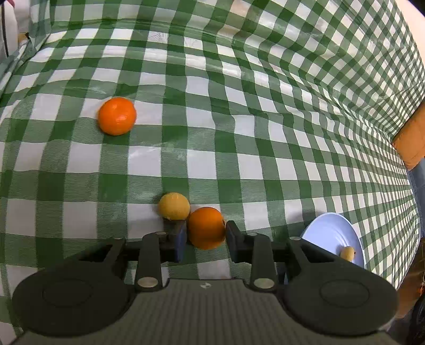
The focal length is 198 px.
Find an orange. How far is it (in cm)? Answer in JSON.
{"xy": [206, 228], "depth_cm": 14.4}
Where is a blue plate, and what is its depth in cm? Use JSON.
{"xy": [331, 230], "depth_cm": 24.9}
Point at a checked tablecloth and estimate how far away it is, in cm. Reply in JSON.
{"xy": [239, 111], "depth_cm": 26.5}
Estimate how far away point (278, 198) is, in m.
0.238
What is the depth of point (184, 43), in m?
0.282
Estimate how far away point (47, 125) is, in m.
0.148
